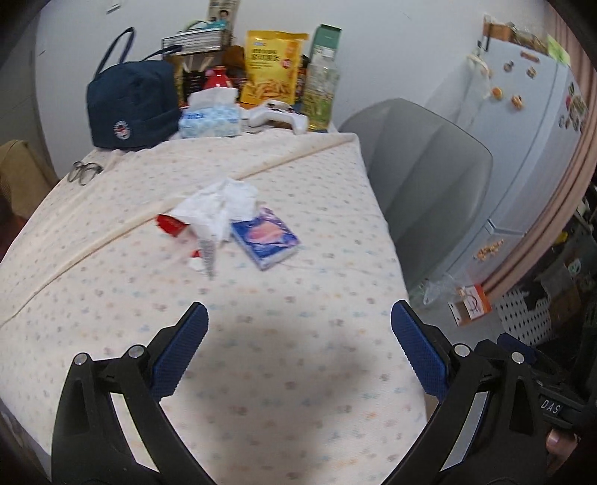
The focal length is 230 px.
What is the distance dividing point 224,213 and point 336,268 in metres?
0.15

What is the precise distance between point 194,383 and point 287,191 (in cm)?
29.0

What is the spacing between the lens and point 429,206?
516 millimetres

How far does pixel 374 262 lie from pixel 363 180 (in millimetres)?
207

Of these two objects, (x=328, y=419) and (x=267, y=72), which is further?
(x=267, y=72)

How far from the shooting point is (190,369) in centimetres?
16.0

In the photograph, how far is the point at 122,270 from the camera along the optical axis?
0.680ft

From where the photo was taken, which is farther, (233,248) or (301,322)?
(233,248)

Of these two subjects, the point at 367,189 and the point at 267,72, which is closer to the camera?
the point at 367,189

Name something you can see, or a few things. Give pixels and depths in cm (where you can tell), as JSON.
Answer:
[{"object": "grey chair", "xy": [422, 163], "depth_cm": 54.0}, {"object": "patterned tablecloth", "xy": [280, 354], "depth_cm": 18.6}, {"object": "red-and-white wrapper", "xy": [170, 225], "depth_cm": 23.3}, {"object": "crumpled white tissue", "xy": [220, 203], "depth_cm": 25.9}, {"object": "blue-pink packet", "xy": [266, 238], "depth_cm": 24.8}, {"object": "fridge", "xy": [522, 122]}]

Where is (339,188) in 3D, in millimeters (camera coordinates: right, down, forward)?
(71, -87, 383)

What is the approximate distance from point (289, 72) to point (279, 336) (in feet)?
2.57

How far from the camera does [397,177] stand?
23.66 inches

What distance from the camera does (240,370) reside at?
0.558ft

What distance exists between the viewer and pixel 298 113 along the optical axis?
1.731ft

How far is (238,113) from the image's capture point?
1.401ft

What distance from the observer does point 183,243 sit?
0.824 ft

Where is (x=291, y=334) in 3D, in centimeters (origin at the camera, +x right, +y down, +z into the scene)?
(-0.6, 8.9, 20.2)
